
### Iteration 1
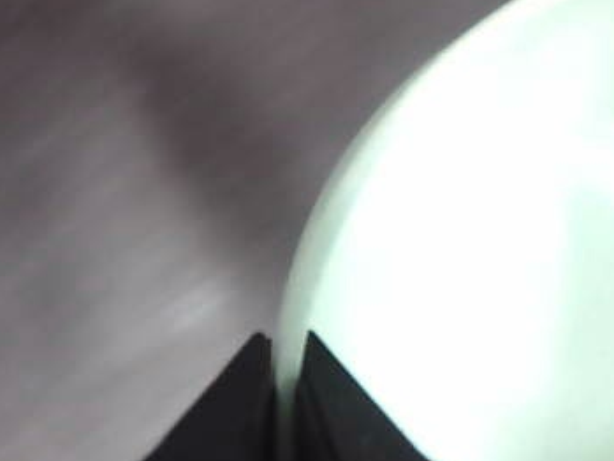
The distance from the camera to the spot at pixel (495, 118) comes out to 6 inches.
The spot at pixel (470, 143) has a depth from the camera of 6 inches.
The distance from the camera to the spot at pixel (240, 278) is 9 inches.

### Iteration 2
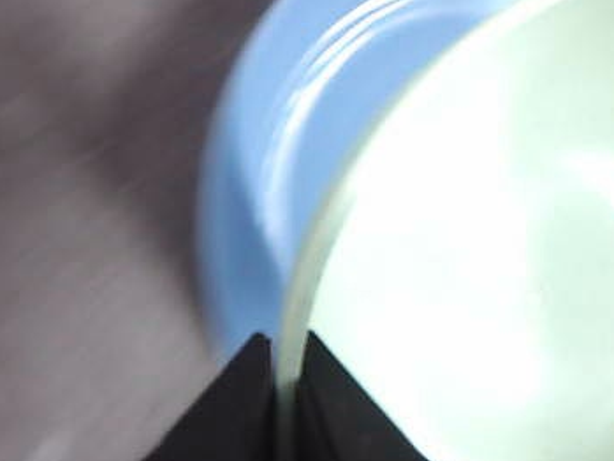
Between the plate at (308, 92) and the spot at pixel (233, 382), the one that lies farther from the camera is the plate at (308, 92).
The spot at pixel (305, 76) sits 9 inches from the camera.

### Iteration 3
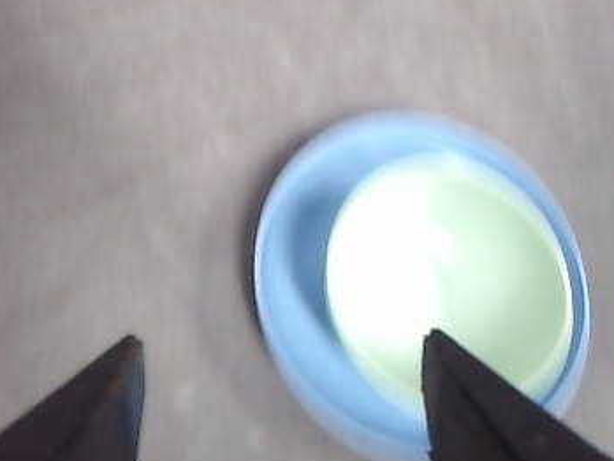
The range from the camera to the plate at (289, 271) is 18 inches.
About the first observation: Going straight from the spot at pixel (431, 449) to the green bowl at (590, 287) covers 2 inches.
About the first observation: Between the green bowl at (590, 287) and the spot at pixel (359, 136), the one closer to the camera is the spot at pixel (359, 136).

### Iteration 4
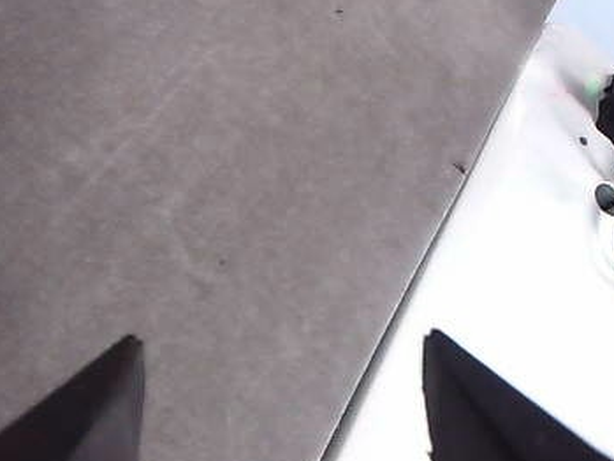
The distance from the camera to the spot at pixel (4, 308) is 12 inches.
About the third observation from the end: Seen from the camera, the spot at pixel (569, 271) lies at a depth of 7 inches.
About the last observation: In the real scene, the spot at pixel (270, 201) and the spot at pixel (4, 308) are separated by 5 inches, point to point.

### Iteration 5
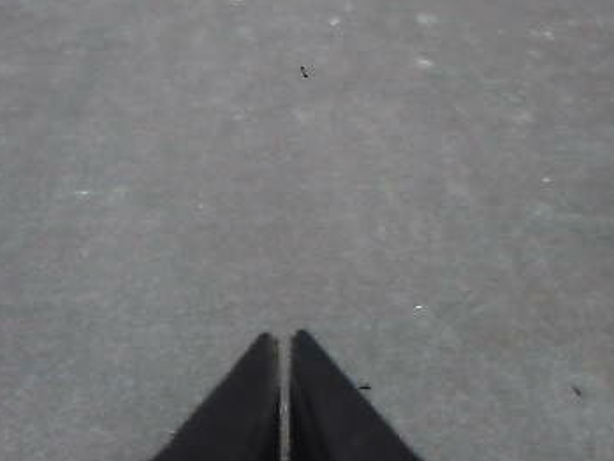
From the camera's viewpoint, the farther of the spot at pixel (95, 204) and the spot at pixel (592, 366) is the spot at pixel (95, 204).
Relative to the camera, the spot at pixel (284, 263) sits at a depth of 13 inches.
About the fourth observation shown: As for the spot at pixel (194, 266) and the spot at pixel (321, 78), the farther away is the spot at pixel (321, 78).
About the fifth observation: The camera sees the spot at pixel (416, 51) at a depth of 20 inches.
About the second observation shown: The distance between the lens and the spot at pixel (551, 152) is 7 inches.
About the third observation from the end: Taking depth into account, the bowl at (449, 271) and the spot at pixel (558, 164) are 5 inches apart.
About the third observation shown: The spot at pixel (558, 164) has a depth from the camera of 21 inches.
